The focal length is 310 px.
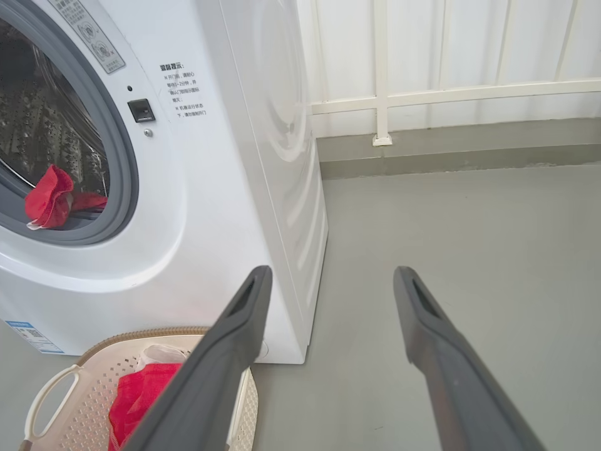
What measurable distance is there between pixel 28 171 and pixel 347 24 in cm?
97.5

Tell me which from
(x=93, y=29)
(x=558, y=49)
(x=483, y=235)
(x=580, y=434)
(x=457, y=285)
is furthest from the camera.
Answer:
(x=558, y=49)

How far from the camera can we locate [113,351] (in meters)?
0.526

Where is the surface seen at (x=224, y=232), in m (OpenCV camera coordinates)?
(-0.093, 0.008, 0.386)

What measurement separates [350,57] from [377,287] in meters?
0.828

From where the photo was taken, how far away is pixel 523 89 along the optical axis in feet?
3.270

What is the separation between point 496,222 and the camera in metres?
0.795

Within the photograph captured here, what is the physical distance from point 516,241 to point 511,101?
719mm

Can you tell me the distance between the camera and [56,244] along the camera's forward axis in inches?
19.11

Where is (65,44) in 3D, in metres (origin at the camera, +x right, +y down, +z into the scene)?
(-0.229, -0.176, 0.302)

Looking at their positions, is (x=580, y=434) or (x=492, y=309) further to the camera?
(x=492, y=309)

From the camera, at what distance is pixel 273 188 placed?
1.380ft

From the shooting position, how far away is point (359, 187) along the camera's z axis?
3.534 ft

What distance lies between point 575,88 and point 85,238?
1449mm

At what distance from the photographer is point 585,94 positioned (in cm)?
105.2

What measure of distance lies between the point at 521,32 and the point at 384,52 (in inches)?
18.70

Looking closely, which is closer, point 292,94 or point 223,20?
point 223,20

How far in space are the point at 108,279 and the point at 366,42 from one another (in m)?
1.033

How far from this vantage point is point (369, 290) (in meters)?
0.685

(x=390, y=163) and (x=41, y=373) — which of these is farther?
(x=390, y=163)

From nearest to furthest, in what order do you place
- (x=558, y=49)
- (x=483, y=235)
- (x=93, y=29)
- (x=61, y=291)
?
(x=93, y=29)
(x=61, y=291)
(x=483, y=235)
(x=558, y=49)

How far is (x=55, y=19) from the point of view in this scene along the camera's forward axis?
0.952 feet

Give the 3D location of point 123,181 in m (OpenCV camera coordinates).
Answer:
(-0.216, -0.054, 0.388)
